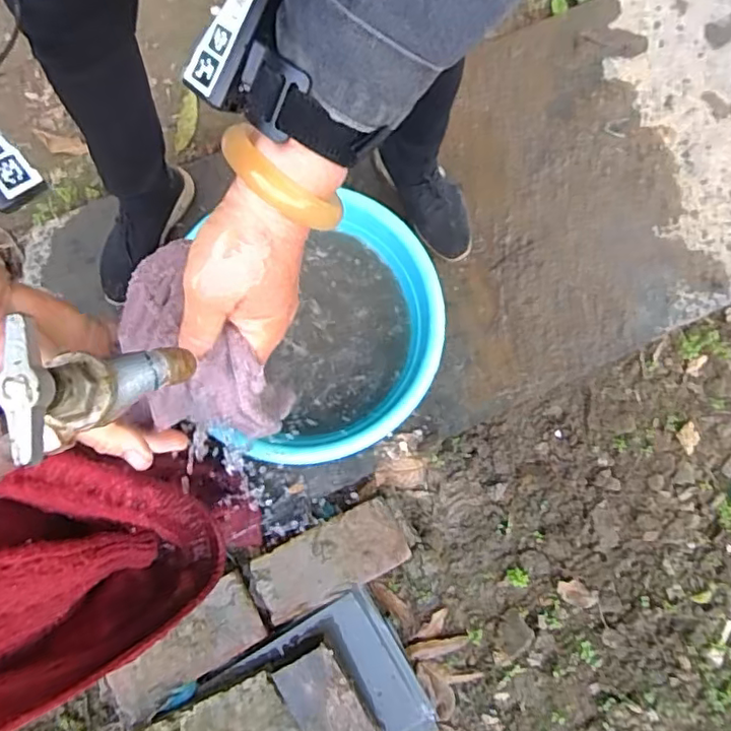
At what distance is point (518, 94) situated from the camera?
1168mm

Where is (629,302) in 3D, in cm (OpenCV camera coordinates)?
(48.7, -11.7, 110.3)

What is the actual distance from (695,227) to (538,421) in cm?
48.3

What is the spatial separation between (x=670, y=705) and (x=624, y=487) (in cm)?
37.9

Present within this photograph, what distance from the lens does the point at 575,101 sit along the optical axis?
3.863ft

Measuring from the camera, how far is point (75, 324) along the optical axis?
377 millimetres

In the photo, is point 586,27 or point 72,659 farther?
point 586,27

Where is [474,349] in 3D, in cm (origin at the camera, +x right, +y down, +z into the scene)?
(19.5, -2.8, 106.8)

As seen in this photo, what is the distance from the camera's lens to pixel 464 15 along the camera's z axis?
25.5 centimetres

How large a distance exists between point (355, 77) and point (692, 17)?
1.314 metres

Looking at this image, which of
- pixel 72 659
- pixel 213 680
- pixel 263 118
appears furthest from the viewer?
pixel 213 680

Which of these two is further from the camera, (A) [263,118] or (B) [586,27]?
(B) [586,27]

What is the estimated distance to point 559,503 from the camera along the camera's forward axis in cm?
106.4

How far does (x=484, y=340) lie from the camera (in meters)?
1.072

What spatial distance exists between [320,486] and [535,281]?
1.762 ft

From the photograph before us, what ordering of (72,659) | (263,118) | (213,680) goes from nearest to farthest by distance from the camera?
(263,118) < (72,659) < (213,680)

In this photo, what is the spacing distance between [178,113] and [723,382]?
1171mm

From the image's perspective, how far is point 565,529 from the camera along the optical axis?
3.479 ft

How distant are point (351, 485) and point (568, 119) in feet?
2.665

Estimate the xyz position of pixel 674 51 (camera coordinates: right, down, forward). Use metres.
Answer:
(0.629, -0.640, 1.220)

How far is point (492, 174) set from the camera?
1138mm

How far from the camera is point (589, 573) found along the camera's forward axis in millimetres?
1056

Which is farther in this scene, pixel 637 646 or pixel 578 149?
pixel 578 149
